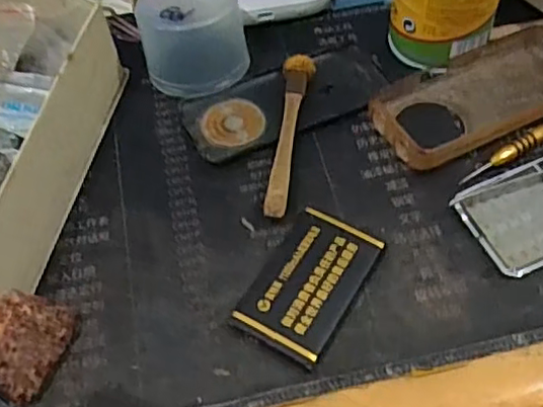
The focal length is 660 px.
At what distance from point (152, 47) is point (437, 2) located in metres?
0.17

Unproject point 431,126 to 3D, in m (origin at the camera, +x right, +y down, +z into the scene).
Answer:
(0.096, -0.046, 0.392)

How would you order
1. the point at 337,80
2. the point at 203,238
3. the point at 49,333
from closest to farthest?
the point at 49,333 → the point at 203,238 → the point at 337,80

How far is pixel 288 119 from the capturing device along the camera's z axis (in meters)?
0.39

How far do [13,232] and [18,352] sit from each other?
5.7 cm

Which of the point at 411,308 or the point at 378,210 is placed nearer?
the point at 411,308

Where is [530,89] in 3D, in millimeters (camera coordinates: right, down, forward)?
(161, -71, 406)

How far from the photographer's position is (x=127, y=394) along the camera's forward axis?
0.31m

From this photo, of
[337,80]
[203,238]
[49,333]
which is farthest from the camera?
[337,80]

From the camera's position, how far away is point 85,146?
38.7 centimetres

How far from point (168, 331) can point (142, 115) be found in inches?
5.81

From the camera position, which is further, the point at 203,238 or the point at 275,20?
the point at 275,20

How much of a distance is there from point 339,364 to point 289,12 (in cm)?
24.7

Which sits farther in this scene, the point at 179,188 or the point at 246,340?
the point at 179,188

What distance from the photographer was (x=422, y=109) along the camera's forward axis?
15.78 inches

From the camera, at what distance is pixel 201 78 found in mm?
407

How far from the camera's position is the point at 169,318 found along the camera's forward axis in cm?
33.4

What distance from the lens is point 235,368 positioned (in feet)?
1.04

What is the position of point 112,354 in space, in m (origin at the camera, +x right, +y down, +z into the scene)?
(-0.077, 0.074, 0.326)

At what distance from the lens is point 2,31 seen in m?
0.40

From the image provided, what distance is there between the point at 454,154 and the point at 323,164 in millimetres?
74

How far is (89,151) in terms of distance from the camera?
1.286ft

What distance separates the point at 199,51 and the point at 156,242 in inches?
4.80
